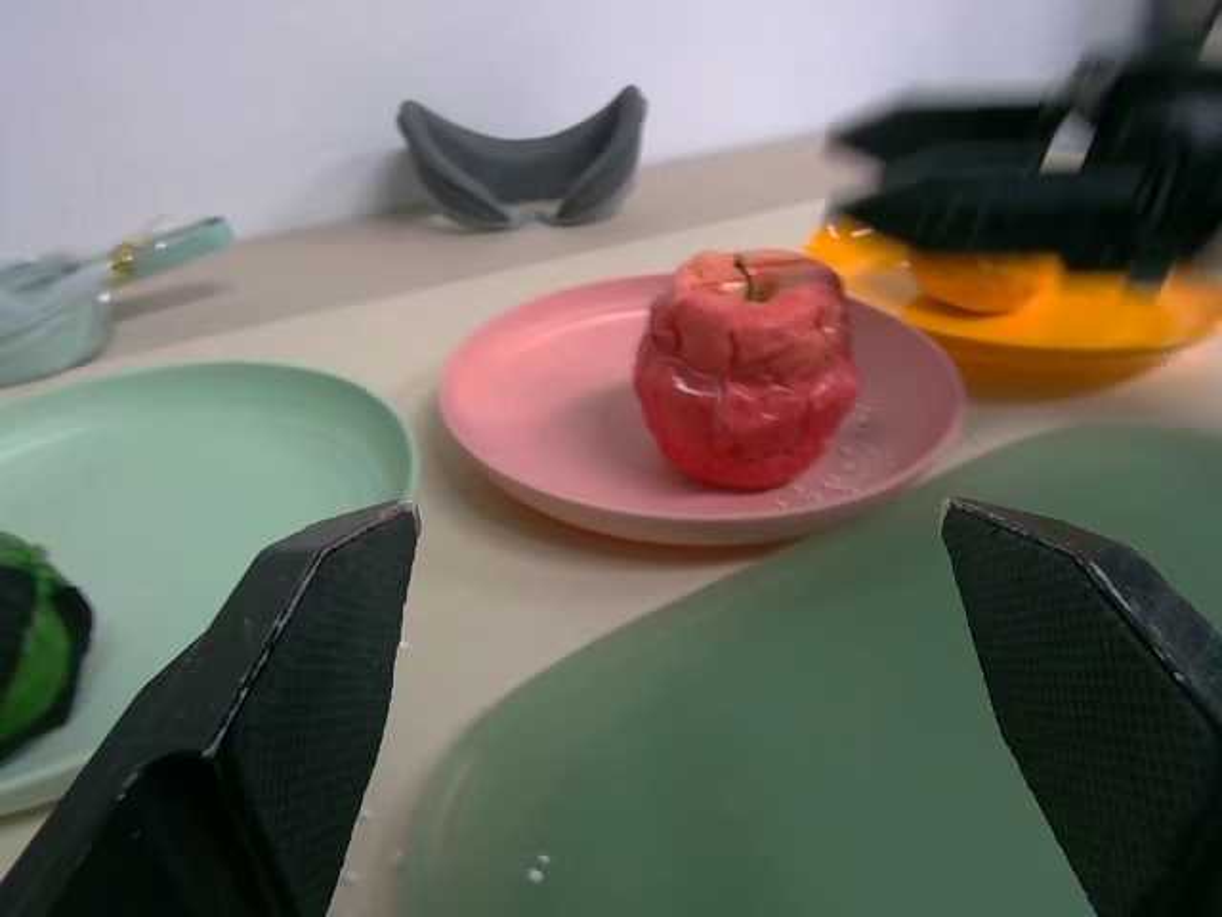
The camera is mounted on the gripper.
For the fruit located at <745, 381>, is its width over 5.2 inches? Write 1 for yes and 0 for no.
0
